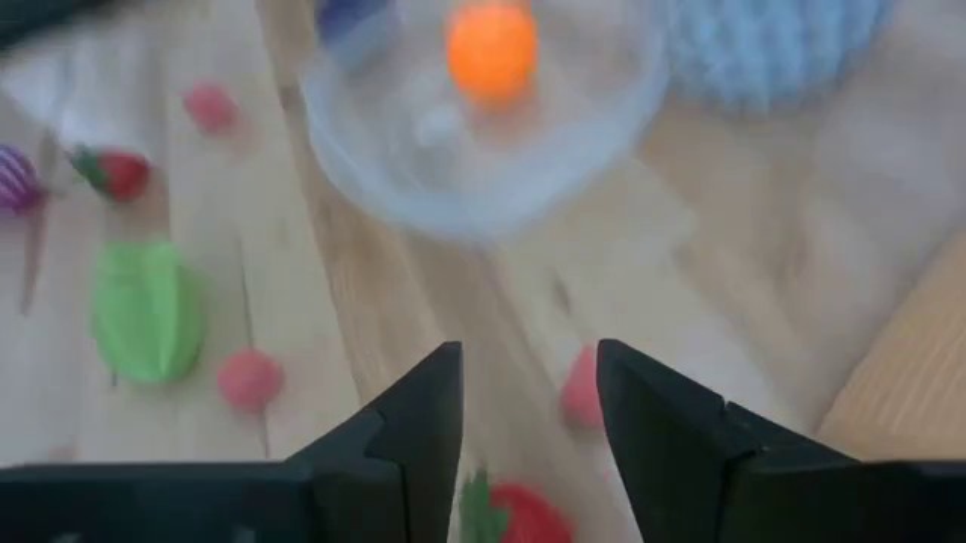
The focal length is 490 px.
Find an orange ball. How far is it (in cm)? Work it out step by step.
Location: (491, 36)
Edge pixels: (447, 53), (536, 53)
Size in the image = 536 - 447 = 89 px
Real size ~ 4.9 cm
Distance = focal length * real size / size in the image = 490 * 4.9 / 89 = 27.0 cm
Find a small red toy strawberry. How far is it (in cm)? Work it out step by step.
Location: (115, 171)
Edge pixels: (101, 193), (115, 150)
Size in the image = sqrt((115 - 101)**2 + (193 - 150)**2) = 45 px
Real size ~ 3.0 cm
Distance = focal length * real size / size in the image = 490 * 3.0 / 45 = 32.7 cm
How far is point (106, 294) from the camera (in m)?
0.231
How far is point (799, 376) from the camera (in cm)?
18.7
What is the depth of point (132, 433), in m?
0.234
